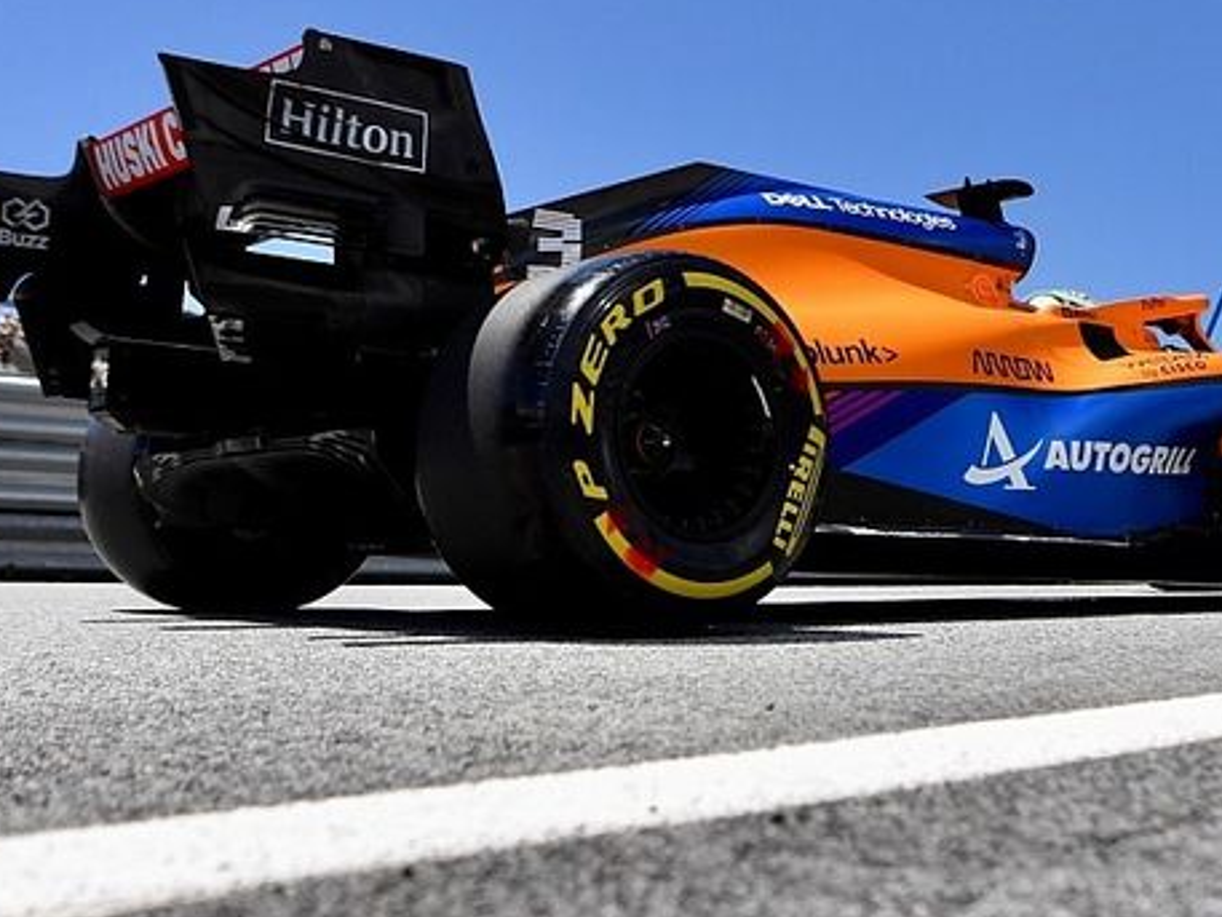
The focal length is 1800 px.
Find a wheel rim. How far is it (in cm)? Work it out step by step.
Position in the image: (699, 434)
Edges: (688, 541), (707, 330)
Size in pixels = √((707 - 688)² + (541 - 330)²) = 212 px
True size ≈ 38.9 cm
Distance = focal length × true size / size in pixels = 1800 × 38.9 / 212 = 330.3 cm
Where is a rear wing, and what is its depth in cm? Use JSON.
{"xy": [255, 212], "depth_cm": 312.4}
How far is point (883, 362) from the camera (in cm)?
413.4
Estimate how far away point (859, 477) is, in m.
4.04
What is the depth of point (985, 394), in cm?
435.9
